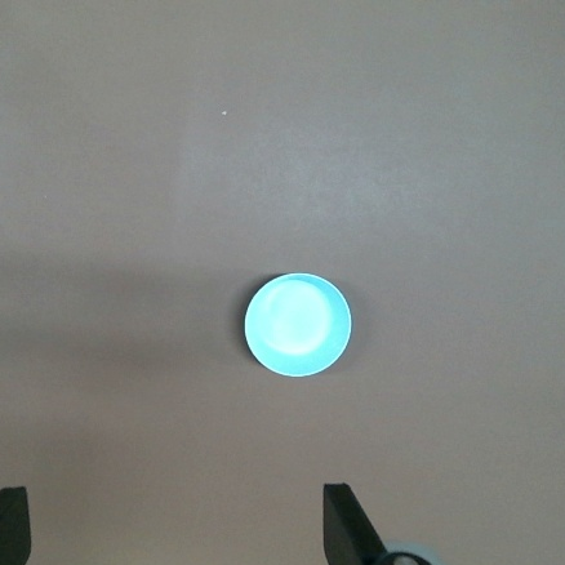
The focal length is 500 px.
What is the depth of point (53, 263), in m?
0.61
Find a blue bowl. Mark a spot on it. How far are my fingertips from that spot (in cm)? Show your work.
Where the fingertips would meet: pixel (176, 493), depth ≈ 16.4 cm
Blue bowl: pixel (299, 321), depth ≈ 59.2 cm
Ahead = object depth − fingertip depth = 59.2 − 16.4 = 42.8 cm
Right of the fingertips ≈ 11.8 cm
Down from the fingertips ≈ -4.8 cm
Total distance = √(ahead² + right² + down²) = √(42.8² + 11.8² + (-4.8)²) = 44.7 cm
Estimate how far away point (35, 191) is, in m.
0.59
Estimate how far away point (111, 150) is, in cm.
57.9
